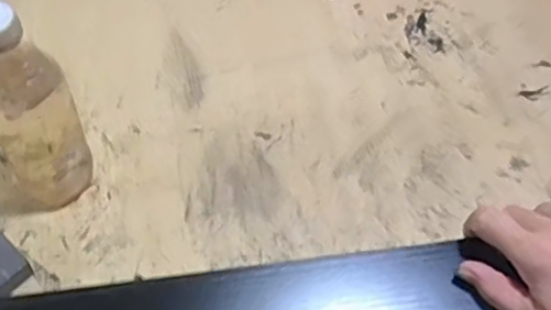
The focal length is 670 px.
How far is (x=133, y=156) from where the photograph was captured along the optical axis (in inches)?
26.07

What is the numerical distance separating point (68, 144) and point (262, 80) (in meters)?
0.24

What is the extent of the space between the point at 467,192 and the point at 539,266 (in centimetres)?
25.8

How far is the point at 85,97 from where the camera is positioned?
0.71m

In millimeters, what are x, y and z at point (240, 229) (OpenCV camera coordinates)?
(-33, 68, 614)

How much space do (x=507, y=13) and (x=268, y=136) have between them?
1.075 ft

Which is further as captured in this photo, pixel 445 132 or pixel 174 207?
pixel 445 132

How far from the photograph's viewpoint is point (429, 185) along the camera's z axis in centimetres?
66.2

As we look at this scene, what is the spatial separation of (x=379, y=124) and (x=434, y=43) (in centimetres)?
14.3

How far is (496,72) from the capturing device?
759 mm

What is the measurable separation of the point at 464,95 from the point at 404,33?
10.6cm

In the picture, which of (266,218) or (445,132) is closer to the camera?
(266,218)

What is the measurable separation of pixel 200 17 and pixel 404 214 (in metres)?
0.33

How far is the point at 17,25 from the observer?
0.48 metres

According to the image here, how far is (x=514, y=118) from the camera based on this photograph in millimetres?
724

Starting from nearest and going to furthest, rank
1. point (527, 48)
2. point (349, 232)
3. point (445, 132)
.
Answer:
1. point (349, 232)
2. point (445, 132)
3. point (527, 48)

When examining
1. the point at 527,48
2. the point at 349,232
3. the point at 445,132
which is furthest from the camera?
the point at 527,48

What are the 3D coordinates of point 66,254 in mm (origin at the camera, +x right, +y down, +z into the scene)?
(-190, 90, 594)

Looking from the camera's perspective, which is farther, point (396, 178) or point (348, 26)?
point (348, 26)

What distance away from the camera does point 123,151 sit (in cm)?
66.6

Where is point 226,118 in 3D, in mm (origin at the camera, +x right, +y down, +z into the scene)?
(-53, -38, 696)

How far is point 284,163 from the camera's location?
0.67 meters

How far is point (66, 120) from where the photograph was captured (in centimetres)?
56.2
